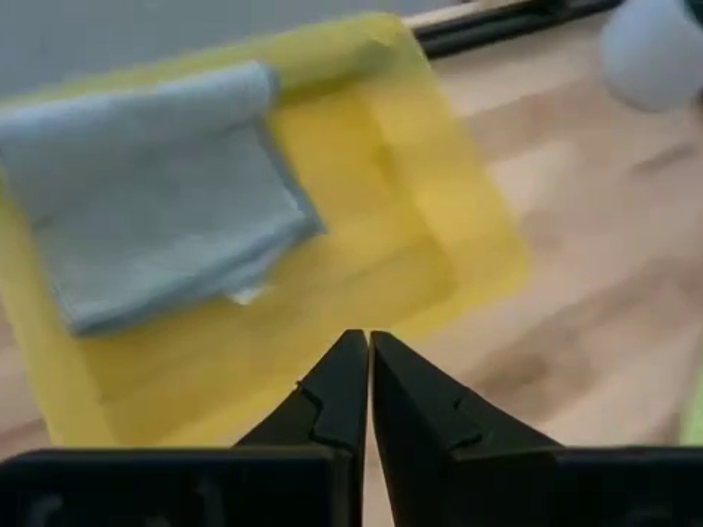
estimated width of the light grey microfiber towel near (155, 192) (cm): 14.6
